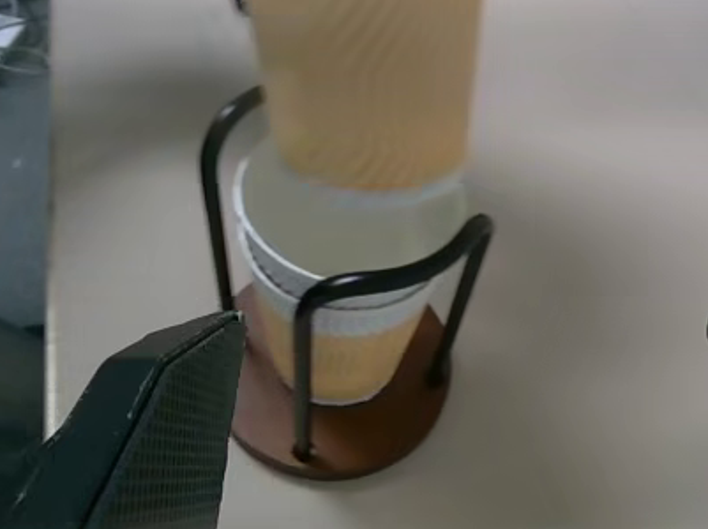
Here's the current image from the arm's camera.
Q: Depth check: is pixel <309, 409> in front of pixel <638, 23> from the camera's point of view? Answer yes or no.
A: Yes
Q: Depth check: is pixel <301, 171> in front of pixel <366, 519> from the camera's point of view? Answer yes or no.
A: Yes
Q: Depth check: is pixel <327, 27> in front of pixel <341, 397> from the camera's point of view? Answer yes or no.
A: Yes
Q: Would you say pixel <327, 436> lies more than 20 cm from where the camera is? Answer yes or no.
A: Yes
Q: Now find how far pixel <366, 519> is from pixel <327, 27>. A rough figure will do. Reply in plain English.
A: Pixel <327, 27> and pixel <366, 519> sit about 19 cm from each other.
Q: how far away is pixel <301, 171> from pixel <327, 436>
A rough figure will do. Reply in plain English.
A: Measured point to point, pixel <327, 436> and pixel <301, 171> are 13 cm apart.
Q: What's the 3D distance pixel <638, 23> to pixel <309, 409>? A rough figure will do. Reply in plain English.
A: The real-world distance between pixel <638, 23> and pixel <309, 409> is approximately 38 cm.
